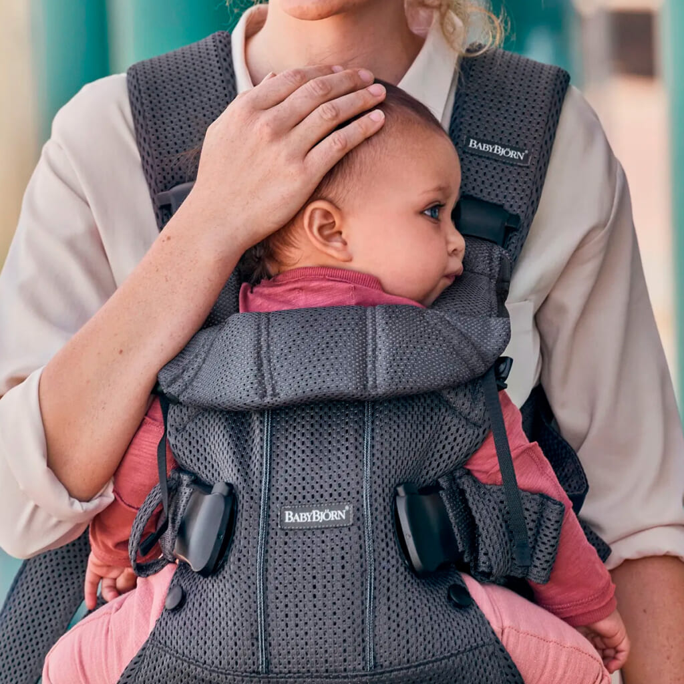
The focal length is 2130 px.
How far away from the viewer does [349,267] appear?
2.63 metres

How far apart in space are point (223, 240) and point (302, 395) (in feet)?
1.29

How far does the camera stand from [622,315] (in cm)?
324

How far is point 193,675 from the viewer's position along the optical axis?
2305mm

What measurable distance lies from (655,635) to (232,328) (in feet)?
3.37

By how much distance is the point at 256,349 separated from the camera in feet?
7.89

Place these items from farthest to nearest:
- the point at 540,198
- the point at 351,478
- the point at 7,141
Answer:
the point at 7,141 → the point at 540,198 → the point at 351,478

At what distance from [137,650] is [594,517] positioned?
3.36 ft

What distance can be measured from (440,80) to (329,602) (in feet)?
3.71

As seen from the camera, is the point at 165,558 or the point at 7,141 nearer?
the point at 165,558

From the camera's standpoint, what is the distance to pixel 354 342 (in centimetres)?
239

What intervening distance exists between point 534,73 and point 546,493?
0.88m

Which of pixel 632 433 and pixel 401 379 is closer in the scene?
pixel 401 379

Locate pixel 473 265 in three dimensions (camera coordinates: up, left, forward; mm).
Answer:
(101, -173, 2812)

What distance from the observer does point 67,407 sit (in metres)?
2.65

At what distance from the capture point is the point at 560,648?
2451 mm

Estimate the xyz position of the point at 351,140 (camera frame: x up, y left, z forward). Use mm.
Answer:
(244, -12, 2590)

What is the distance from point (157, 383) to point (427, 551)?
1.56 feet

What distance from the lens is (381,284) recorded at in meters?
2.63

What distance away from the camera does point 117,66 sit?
13.5 ft

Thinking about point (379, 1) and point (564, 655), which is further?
point (379, 1)

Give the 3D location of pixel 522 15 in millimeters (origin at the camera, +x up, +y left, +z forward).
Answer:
(690, -381, 4512)

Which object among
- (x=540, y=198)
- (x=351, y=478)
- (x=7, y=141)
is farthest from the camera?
(x=7, y=141)
